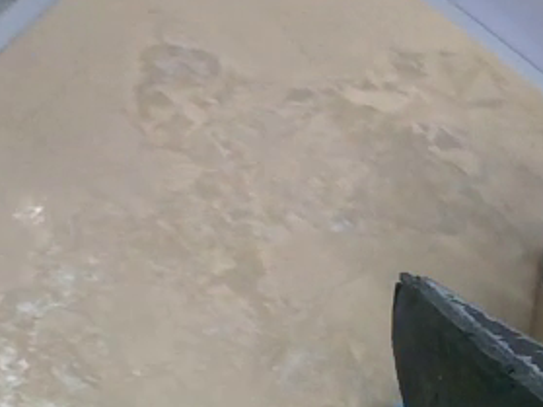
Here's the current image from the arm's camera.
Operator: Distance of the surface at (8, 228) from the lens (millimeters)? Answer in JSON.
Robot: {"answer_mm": 491}
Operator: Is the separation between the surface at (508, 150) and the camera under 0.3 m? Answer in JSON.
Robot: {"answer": false}
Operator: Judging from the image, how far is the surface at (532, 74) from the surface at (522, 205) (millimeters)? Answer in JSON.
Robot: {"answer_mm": 117}
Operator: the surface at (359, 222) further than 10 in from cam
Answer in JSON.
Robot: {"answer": true}
